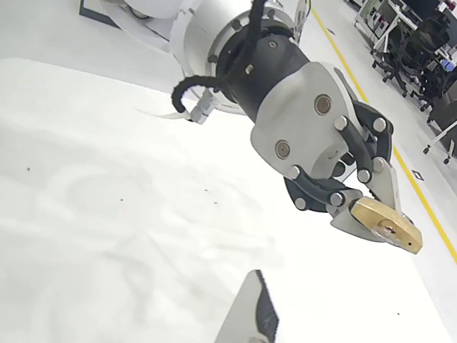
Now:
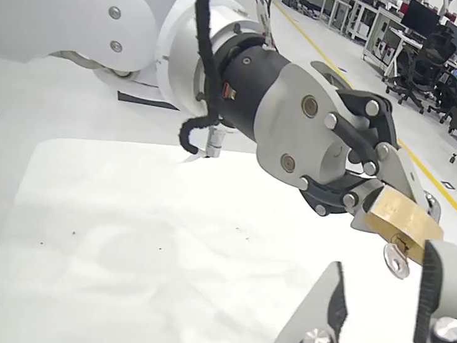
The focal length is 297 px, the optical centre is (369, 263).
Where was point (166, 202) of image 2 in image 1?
[133, 149]
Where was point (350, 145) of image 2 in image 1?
[351, 149]
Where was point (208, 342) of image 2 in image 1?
[168, 304]
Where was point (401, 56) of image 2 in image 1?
[393, 33]
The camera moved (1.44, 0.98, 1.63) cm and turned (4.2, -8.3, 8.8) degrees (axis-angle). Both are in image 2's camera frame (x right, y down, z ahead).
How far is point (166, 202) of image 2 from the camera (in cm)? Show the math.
Match in image 1: (133, 149)
Lens distortion: too large to triangulate
Depth by eye ≈ 40.1 cm
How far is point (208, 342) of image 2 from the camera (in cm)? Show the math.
Match in image 1: (168, 304)
Lens distortion: too large to triangulate
Depth by eye ≈ 29.5 cm
